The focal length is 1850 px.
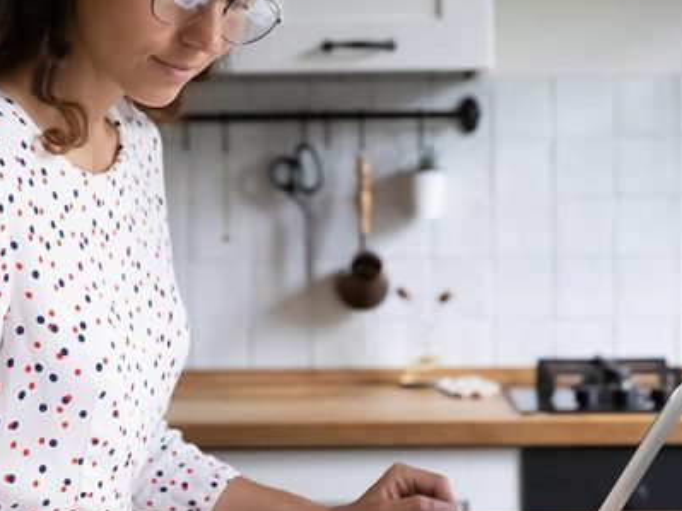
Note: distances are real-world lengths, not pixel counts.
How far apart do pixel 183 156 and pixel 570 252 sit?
2.61 feet

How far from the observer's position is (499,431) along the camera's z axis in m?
3.04

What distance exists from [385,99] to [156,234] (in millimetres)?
1855

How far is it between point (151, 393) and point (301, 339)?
196 centimetres

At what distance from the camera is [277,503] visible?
192 centimetres

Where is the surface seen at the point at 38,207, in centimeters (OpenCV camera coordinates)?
(-26, -4, 156)

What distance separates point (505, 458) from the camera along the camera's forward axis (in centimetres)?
307

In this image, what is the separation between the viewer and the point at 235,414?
125 inches

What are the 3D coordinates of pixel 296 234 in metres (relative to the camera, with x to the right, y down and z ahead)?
(-0.09, -0.04, 3.71)

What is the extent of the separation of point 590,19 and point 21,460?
91.7 inches

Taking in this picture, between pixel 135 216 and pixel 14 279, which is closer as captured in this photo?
pixel 14 279

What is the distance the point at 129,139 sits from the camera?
1.87 m

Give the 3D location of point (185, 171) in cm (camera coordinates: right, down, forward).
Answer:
(-31, -17, 371)

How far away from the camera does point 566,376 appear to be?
3.63m

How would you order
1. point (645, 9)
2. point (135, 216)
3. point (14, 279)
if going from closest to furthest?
point (14, 279) → point (135, 216) → point (645, 9)

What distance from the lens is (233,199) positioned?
146 inches

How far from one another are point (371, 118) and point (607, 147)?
0.47 metres

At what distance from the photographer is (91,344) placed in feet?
5.21

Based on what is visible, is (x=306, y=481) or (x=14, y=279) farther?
(x=306, y=481)

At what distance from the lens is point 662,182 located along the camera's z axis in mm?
3680

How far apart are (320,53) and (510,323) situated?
745 mm

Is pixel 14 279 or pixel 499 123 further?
pixel 499 123

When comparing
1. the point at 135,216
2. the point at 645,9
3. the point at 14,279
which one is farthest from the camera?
the point at 645,9
